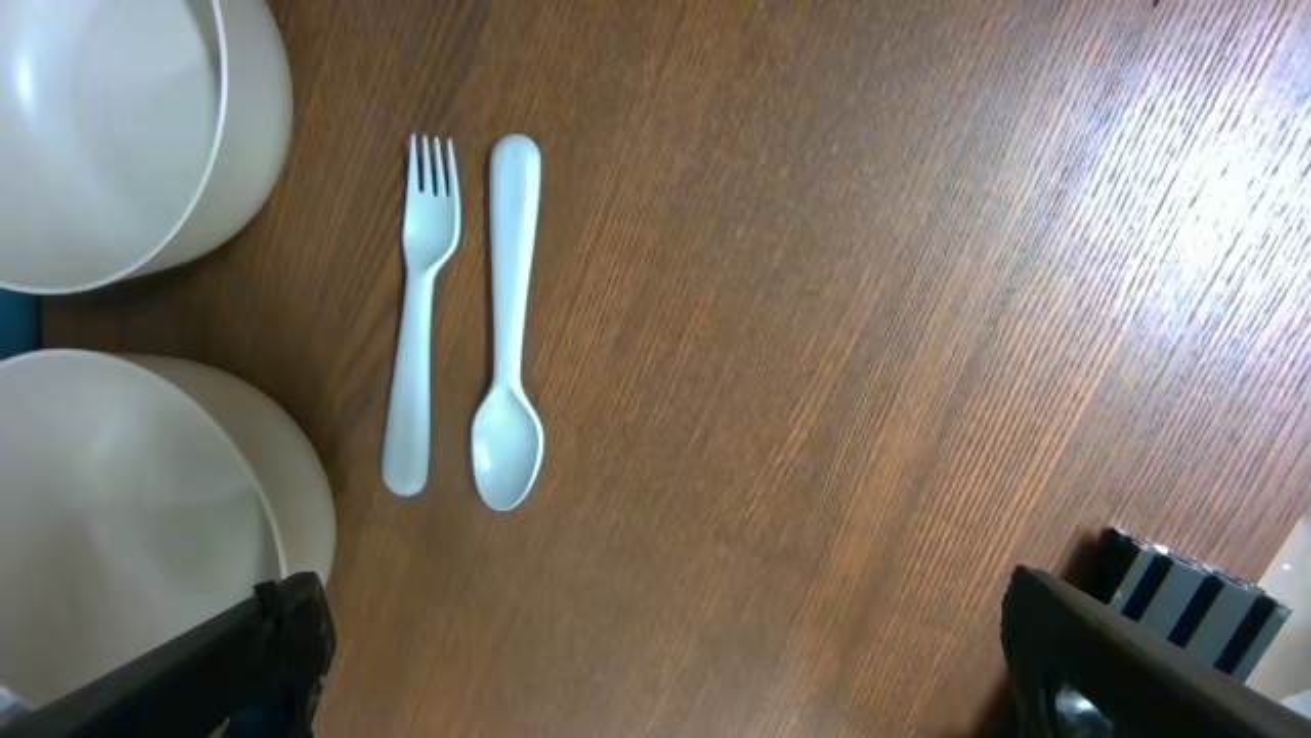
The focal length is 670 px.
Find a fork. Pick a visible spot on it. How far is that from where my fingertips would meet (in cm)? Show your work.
Where the fingertips would meet: pixel (648, 610), depth ≈ 9.5 cm
Fork: pixel (431, 232), depth ≈ 28.9 cm
Ahead = object depth - fingertip depth = 28.9 - 9.5 = 19.4 cm
Right of the fingertips ≈ -9.5 cm
Down from the fingertips ≈ -9.3 cm
Straight-line distance = √(ahead² + right² + down²) = √(19.4² + (-9.5)² + (-9.3)²) = 23.5 cm
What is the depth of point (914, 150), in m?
0.263
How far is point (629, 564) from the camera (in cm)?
30.7
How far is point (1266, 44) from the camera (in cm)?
24.1
